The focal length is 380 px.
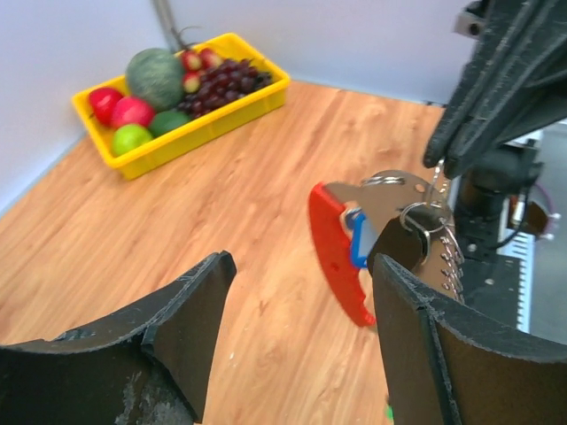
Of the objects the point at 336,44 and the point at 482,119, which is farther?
the point at 336,44

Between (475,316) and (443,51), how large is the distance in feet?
2.542

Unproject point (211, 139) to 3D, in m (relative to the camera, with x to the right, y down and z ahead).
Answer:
(-0.137, -0.140, 0.745)

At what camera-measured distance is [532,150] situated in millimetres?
457

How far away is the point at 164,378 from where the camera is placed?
81 millimetres

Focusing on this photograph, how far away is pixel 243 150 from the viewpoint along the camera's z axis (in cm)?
72.5

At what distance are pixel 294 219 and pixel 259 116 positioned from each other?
26.5 cm

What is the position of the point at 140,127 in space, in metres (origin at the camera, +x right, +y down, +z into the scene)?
(-0.253, -0.150, 0.693)

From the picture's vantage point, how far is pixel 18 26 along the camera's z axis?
2.151 ft

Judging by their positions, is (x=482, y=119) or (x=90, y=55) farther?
(x=90, y=55)

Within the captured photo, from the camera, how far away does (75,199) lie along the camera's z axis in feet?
2.270

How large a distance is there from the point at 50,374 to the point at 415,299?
0.079m

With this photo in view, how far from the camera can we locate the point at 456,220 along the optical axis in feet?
1.867

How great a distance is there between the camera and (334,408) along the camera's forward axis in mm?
442

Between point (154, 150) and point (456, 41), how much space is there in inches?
23.25

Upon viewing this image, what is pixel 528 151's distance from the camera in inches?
18.00

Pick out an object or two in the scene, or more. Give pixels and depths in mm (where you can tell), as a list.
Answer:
- blue-headed key (357,241)
- black-headed key (402,248): 158 mm

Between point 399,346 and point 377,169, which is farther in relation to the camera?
point 377,169
